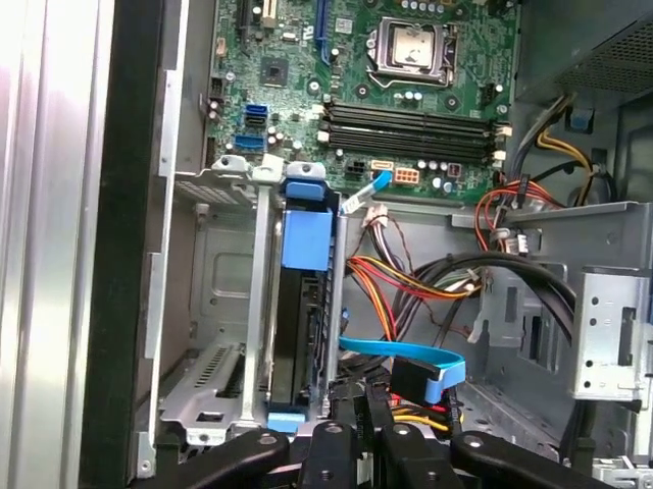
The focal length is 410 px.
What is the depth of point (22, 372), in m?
0.326
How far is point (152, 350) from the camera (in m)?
0.170
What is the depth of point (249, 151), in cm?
31.9
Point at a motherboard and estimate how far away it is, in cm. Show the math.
Location: (361, 87)
Opposite edges: (210, 85), (510, 102)
Apparent size = √((510 - 210)² + (102 - 85)²) = 300 px
True size ≈ 24.7 cm
Depth = focal length × true size / apparent size = 410 × 24.7 / 300 = 33.8 cm
